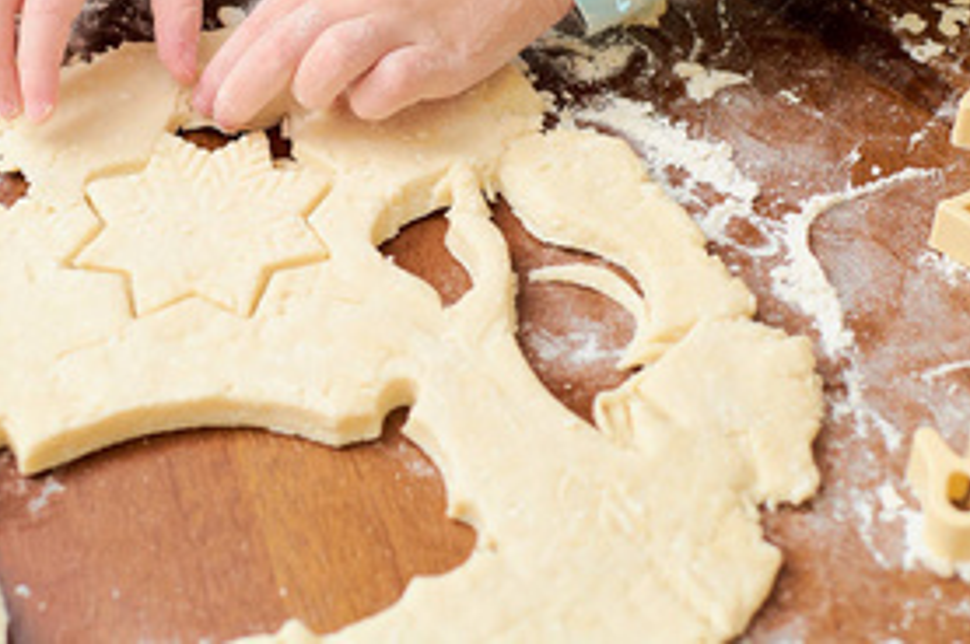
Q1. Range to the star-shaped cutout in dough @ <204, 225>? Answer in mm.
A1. 592 millimetres

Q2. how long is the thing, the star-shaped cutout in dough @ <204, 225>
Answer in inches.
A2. 2.6 inches

